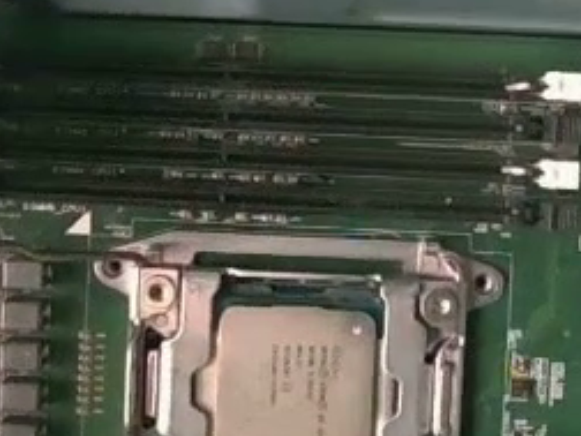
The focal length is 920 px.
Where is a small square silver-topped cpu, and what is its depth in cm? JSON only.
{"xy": [289, 379], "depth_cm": 22.6}
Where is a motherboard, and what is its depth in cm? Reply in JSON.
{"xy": [58, 264], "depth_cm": 23.6}
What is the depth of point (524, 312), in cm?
23.3
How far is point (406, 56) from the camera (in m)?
0.231
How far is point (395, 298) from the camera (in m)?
0.226
